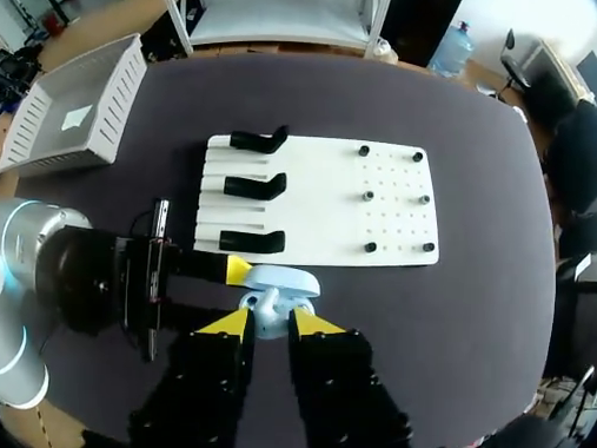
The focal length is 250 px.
Q: Distance of the spot at pixel (258, 166) from the lens? (Unit: centimeters) Tell me briefly.
A: The camera sees the spot at pixel (258, 166) at a depth of 29.1 cm.
Q: What's the depth of the spot at pixel (174, 152) in this frame? (Unit: centimeters) Tell me briefly.
A: The camera is separated from the spot at pixel (174, 152) by 30.0 cm.
Q: Tell me if the spot at pixel (127, 407) is farther away than the spot at pixel (448, 144). Return a boolean.
A: False
Q: How far away from the viewer does the spot at pixel (269, 210) sit? (Unit: centimeters) Tell me briefly.
A: The spot at pixel (269, 210) is at a depth of 28.0 cm.
